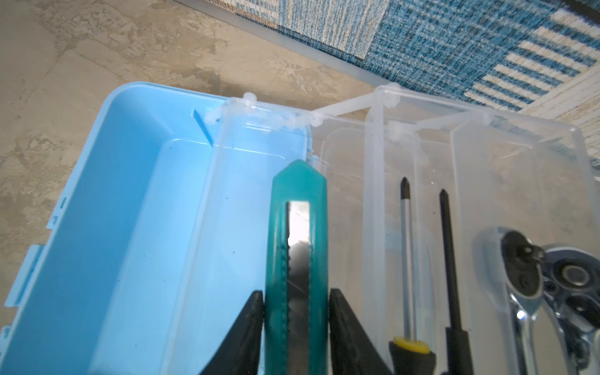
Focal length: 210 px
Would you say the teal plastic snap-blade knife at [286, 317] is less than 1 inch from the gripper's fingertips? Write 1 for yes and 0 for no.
1

